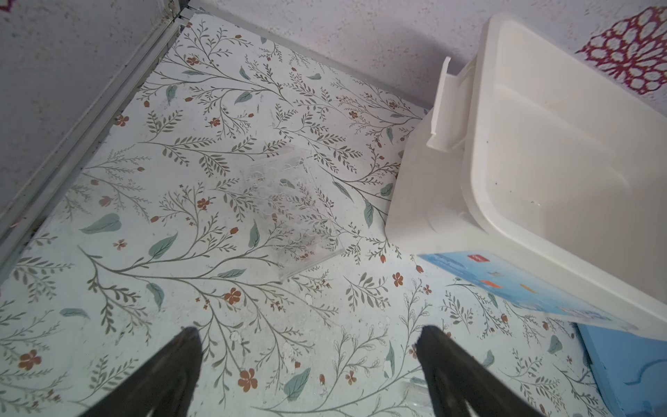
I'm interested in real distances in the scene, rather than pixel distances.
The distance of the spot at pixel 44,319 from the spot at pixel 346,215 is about 32 centimeters.
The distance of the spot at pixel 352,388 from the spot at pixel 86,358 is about 25 centimeters.
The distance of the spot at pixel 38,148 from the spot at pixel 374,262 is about 43 centimeters.
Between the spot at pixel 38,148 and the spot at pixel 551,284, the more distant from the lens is the spot at pixel 38,148.
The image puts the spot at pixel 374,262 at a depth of 31 centimeters.
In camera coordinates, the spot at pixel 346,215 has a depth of 32 centimeters.
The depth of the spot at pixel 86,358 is 20 centimeters.
